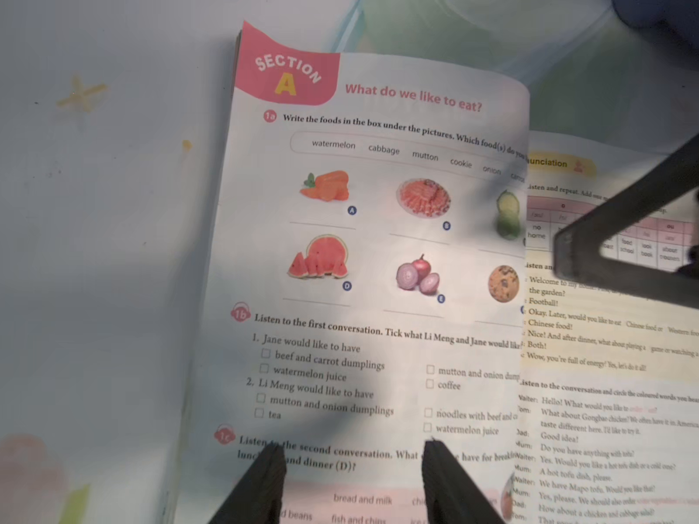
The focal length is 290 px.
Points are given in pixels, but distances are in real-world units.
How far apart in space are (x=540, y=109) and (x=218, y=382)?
225 millimetres

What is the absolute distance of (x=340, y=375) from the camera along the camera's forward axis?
129mm

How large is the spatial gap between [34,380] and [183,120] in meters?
0.132

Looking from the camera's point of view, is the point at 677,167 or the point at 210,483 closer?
the point at 677,167

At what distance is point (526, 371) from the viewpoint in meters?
0.144

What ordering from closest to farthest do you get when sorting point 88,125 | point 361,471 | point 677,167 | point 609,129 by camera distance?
point 677,167
point 361,471
point 88,125
point 609,129

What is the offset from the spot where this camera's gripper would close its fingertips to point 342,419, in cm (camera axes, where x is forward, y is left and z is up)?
(3.4, 0.5, -1.1)

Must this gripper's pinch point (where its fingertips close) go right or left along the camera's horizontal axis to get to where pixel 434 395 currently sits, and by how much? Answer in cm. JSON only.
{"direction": "right", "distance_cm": 3.6}

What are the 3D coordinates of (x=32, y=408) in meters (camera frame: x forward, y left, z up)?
(0.132, 0.143, -0.062)

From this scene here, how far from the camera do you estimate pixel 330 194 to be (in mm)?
138

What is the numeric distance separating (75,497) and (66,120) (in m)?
0.166

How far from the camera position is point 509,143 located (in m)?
0.151

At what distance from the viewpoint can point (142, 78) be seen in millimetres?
156

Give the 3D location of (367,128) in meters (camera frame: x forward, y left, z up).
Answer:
(0.144, -0.009, 0.060)

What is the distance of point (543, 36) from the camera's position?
0.185m

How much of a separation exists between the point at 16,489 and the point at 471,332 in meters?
0.213

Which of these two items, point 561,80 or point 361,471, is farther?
point 561,80

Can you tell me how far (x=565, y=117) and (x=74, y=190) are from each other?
271 mm

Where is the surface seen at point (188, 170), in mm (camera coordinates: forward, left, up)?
(151, 81, 42)

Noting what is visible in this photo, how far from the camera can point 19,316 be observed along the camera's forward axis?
13.6 cm

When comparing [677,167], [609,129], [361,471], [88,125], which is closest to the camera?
[677,167]

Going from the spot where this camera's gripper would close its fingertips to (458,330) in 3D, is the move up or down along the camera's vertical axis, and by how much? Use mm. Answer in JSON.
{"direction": "up", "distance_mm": 24}

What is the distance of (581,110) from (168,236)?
246 millimetres

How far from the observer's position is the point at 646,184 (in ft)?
0.312

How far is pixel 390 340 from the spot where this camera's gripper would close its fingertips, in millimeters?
46

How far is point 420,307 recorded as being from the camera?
132 millimetres

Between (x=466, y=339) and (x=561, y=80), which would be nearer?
(x=466, y=339)
